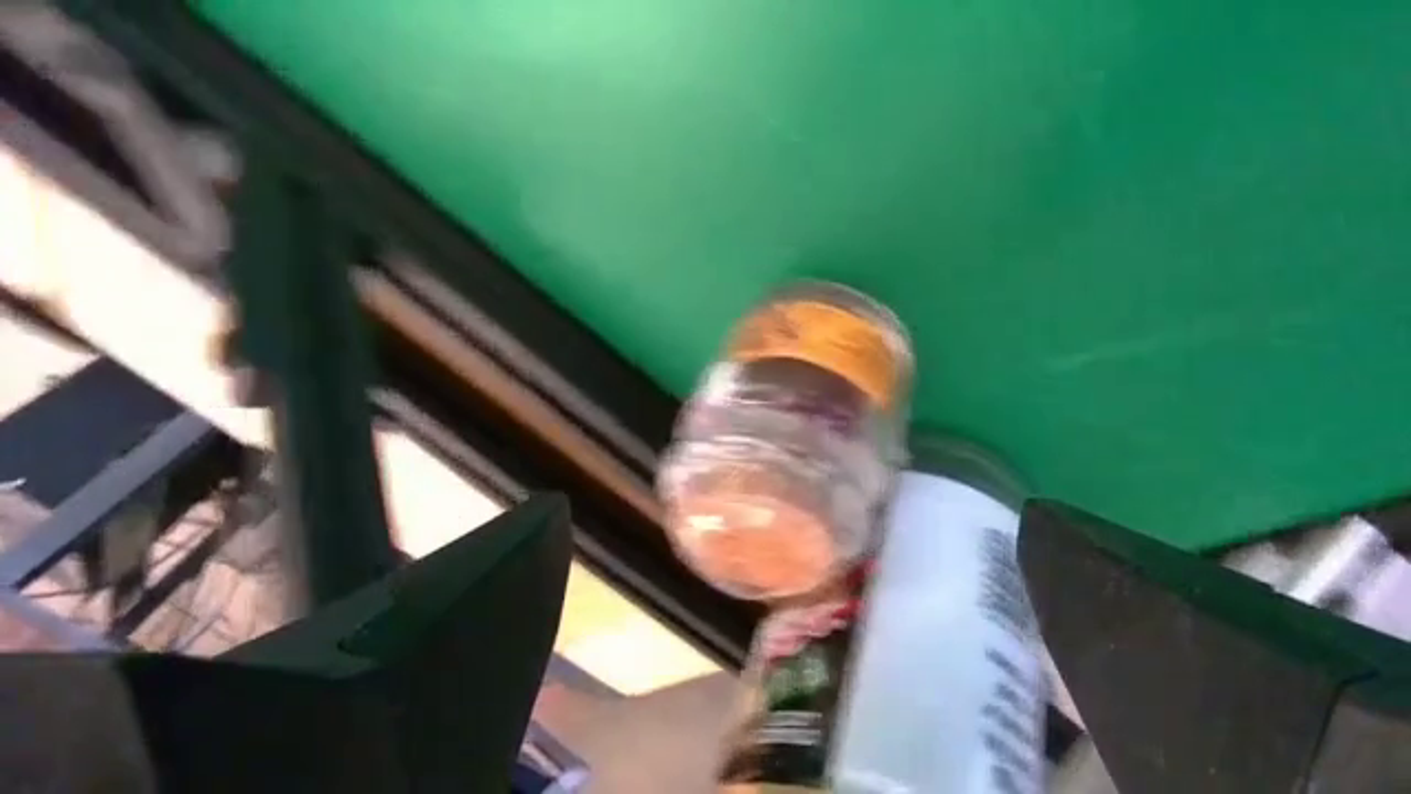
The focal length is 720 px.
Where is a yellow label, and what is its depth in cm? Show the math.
Pixel: (810, 331)
Endpoints: (745, 321), (901, 369)
Span in the image = √((901 − 745)² + (369 − 321)²) = 163 px
True span ≈ 3.4 cm
Depth = focal length × true span / span in the image = 720 × 3.4 / 163 = 15.0 cm
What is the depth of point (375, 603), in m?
0.069
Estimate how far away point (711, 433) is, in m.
0.127
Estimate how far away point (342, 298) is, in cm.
16.5
